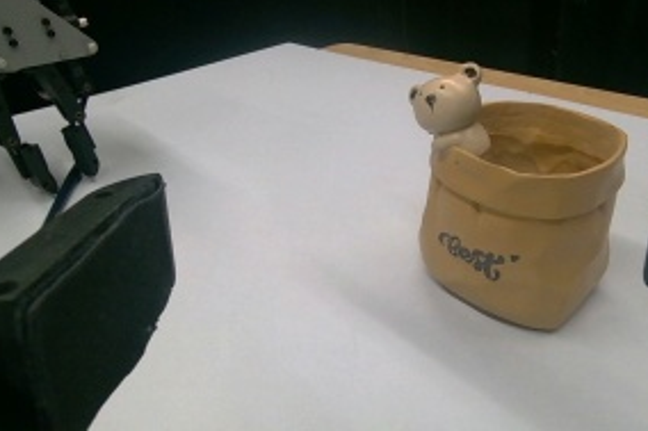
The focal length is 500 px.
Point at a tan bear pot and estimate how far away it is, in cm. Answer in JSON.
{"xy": [519, 208], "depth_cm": 18.4}
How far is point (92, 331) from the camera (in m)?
0.066
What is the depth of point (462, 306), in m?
0.226
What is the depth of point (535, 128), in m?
0.235
